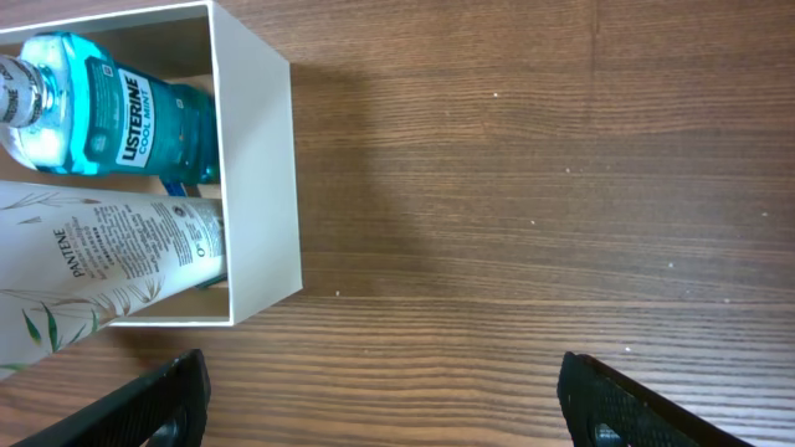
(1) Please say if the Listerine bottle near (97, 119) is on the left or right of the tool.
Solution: That's left.
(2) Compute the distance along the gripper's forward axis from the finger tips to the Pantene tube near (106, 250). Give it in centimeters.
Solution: The Pantene tube near (106, 250): 8.1 centimeters.
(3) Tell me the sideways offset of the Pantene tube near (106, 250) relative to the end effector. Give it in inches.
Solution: 5.0 inches left to line up with the Pantene tube near (106, 250).
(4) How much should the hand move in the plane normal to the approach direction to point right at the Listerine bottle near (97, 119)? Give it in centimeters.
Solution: Aligning the claw with the Listerine bottle near (97, 119) in the tool frame takes 16.3 centimeters left and 3.2 centimeters up.
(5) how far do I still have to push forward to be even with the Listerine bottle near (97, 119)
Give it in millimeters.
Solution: Roughly 148 millimeters.
